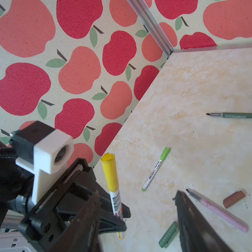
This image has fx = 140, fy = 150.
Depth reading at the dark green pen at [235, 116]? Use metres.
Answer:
Approximately 0.342 metres.
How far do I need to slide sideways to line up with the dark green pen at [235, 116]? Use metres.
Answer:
Right 0.237 metres.
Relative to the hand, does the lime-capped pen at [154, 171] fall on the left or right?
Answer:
Right.
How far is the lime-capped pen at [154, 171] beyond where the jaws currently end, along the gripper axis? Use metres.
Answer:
Approximately 0.249 metres.
